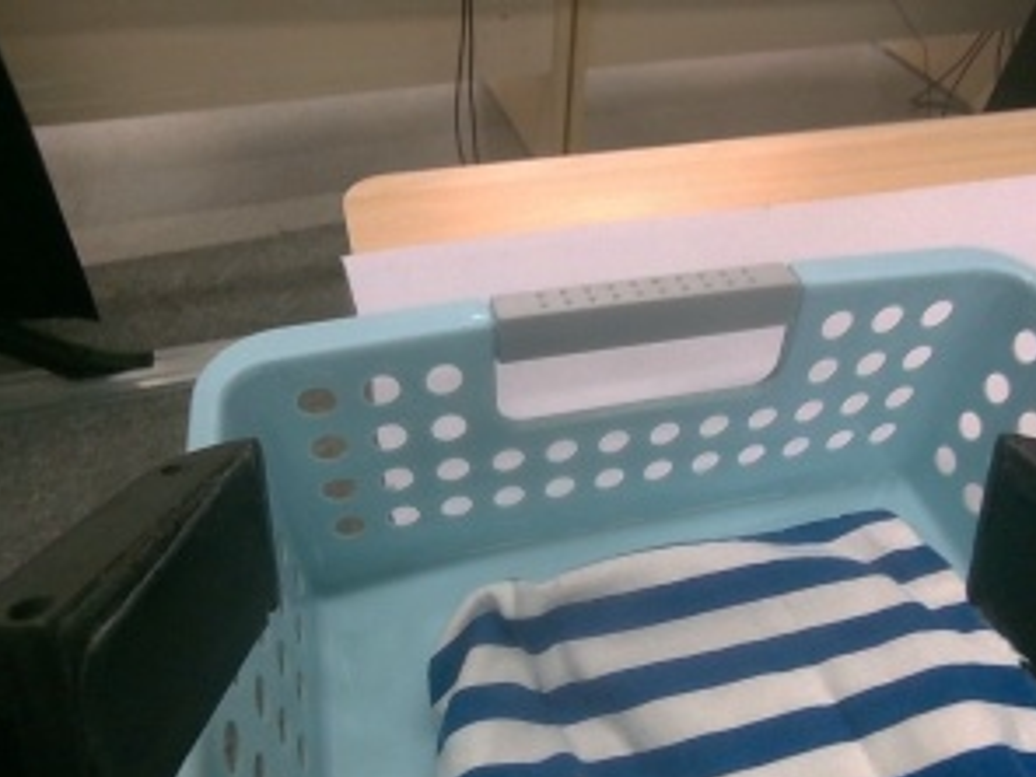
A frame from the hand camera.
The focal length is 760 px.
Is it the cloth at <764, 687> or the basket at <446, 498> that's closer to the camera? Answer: the cloth
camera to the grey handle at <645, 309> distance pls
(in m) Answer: 0.187 m
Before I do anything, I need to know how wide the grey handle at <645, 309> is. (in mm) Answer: 16 mm
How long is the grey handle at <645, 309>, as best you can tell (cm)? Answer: 7.8 cm
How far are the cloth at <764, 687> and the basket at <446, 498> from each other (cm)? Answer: 9.5 cm
